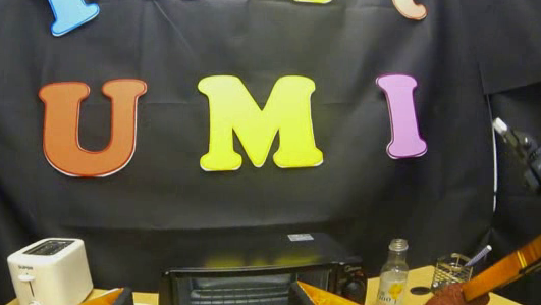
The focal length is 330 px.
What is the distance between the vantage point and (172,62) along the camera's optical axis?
83.9 centimetres

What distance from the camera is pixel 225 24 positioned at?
34.64 inches

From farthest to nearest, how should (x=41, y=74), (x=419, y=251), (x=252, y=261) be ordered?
(x=419, y=251) → (x=41, y=74) → (x=252, y=261)

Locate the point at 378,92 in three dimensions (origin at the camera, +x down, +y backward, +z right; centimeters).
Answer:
(-20.4, -94.4, 33.5)

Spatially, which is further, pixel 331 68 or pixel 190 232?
pixel 331 68

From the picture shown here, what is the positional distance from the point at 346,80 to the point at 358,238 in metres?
0.521

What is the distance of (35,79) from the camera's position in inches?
28.39

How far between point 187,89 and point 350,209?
58.7cm

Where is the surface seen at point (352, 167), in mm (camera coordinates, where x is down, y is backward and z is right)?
(48, -900, 232)

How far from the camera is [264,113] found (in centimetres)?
88.3

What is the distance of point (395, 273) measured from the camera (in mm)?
562

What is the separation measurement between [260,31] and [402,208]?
0.734m

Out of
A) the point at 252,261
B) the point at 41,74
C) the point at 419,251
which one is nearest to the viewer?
the point at 252,261

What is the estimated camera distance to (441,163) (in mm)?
958

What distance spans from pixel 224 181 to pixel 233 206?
0.079 metres

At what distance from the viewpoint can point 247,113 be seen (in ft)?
2.862

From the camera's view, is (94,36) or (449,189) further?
(449,189)

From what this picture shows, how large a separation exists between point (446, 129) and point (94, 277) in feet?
3.864

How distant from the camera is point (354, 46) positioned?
0.957 metres

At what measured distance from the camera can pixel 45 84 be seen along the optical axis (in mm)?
734

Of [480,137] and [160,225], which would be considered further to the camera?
[480,137]

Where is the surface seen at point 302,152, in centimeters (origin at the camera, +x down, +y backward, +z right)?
(0.0, -89.4, 8.8)

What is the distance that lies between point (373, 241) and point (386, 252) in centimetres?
6.7
